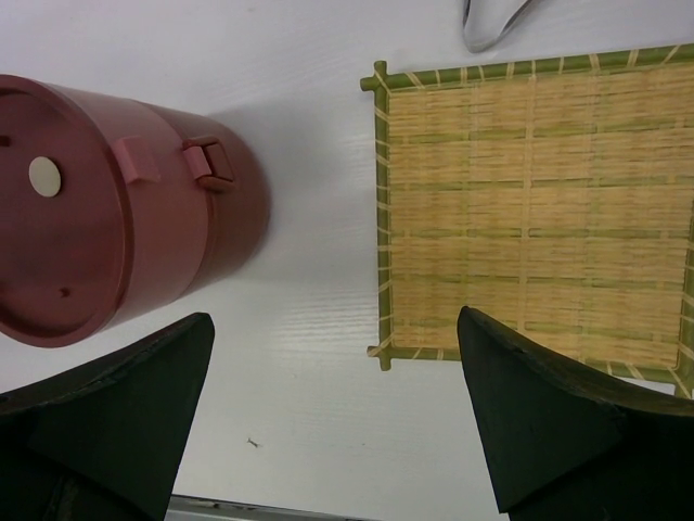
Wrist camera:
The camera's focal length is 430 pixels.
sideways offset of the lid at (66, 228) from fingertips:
left 14.7cm
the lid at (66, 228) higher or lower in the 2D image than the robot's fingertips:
higher
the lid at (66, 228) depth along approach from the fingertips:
8.1cm
